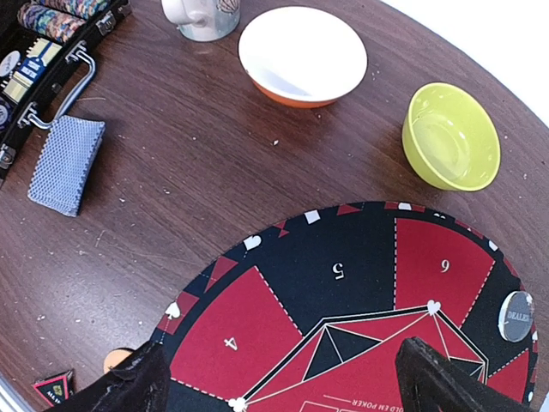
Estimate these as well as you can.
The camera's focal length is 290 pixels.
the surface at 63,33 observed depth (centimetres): 25.1
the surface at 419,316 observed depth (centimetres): 24.6
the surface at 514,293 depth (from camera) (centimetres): 25.4
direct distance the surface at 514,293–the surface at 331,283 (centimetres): 23.3
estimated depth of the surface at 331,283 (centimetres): 24.8
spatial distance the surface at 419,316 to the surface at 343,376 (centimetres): 9.3
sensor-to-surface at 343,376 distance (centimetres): 23.0
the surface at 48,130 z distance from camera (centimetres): 26.3
